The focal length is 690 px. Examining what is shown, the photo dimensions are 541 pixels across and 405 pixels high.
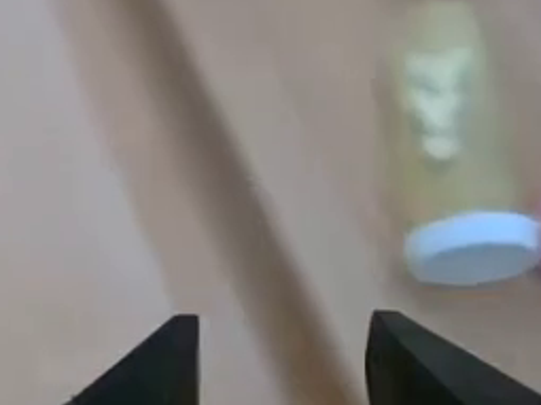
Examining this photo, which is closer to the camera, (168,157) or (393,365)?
(393,365)

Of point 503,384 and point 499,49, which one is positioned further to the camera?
point 499,49

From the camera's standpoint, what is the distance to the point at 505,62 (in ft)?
0.611

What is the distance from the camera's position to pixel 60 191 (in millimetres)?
210

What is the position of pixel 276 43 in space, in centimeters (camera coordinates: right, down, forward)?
(0.1, -4.2, 18.3)

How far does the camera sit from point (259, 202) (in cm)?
16.6

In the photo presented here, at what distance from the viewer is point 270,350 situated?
0.642 ft

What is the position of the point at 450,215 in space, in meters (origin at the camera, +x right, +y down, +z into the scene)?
(0.043, 0.003, 0.168)

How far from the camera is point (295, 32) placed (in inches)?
7.28

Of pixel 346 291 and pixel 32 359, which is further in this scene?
pixel 32 359

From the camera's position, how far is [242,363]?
19.4 cm

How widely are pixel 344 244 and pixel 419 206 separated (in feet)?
0.068

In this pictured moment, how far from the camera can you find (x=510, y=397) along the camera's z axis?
0.076m

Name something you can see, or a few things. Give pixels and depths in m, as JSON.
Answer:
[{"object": "white cap", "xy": [474, 249], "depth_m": 0.146}]

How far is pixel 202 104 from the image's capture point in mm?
227

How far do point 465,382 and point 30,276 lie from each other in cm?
15.1

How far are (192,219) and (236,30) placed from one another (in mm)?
59
